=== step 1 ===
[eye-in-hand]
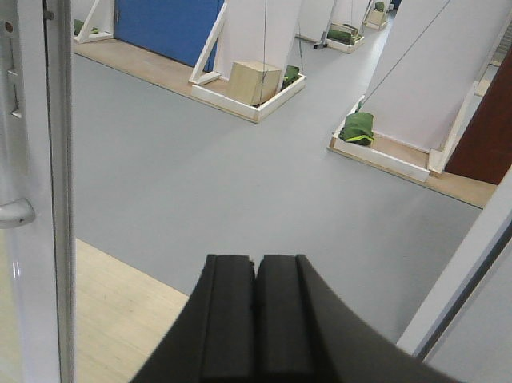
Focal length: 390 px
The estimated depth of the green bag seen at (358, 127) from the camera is 257 centimeters.
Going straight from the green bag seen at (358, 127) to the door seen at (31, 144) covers 238 centimeters.
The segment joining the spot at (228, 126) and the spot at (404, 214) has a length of 121 centimeters.
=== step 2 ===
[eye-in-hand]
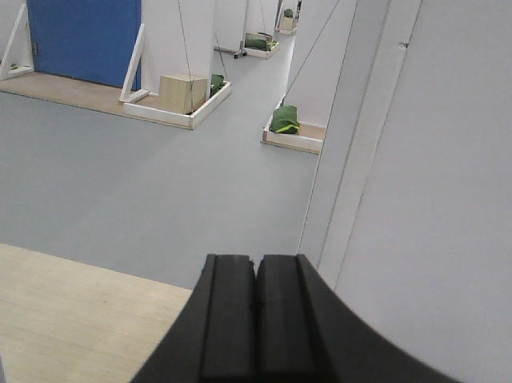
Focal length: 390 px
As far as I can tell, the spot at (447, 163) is 47 centimeters from the camera.
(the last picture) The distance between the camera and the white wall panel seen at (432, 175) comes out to 48 centimeters.
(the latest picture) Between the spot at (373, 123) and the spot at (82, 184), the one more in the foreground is the spot at (373, 123).
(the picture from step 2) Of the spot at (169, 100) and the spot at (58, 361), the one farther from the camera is the spot at (169, 100).
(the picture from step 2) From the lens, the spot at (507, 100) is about 43 centimeters away.
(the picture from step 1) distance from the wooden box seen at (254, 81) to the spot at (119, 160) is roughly 114 centimeters
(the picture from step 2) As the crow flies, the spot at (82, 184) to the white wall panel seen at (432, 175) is 190 centimeters.
